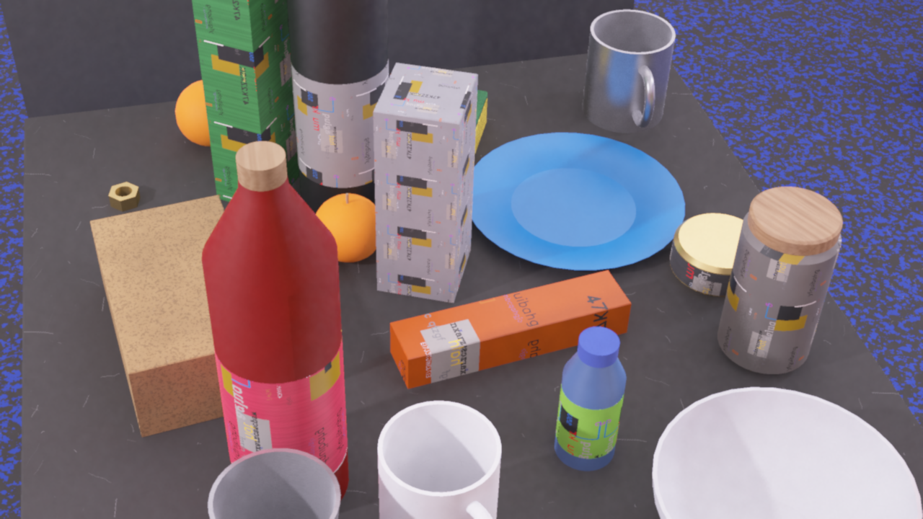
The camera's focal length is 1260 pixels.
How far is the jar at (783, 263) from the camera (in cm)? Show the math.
Real span ~ 16.0 cm
Edges: (757, 372), (802, 189)
Span in the image = sqrt((802 - 757)**2 + (372 - 189)**2) = 188 px
Distance from the camera = focal length * real span / span in the image = 1260 * 16.0 / 188 = 107.2 cm
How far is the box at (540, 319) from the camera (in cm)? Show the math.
Real span ~ 20.8 cm
Edges: (393, 357), (627, 298)
Span in the image = sqrt((627 - 393)**2 + (357 - 298)**2) = 241 px
Distance from the camera = focal length * real span / span in the image = 1260 * 20.8 / 241 = 108.7 cm
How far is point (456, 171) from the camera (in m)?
1.033
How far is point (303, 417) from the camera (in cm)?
86.9
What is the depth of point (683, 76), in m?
2.876
